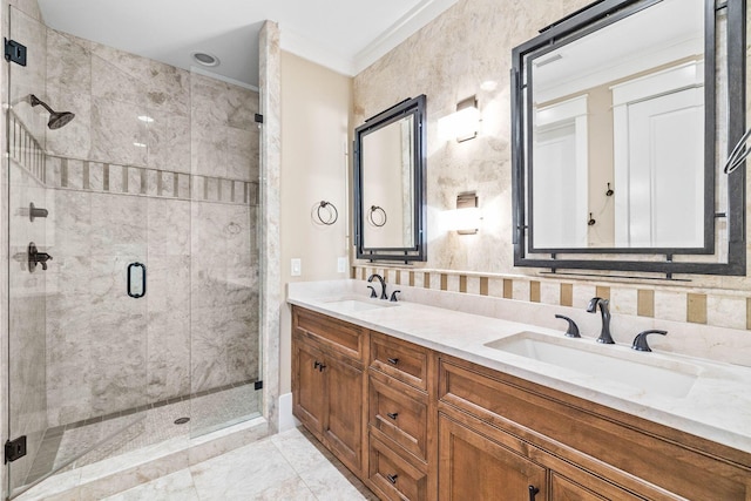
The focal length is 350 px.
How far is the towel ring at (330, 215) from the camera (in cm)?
262.9
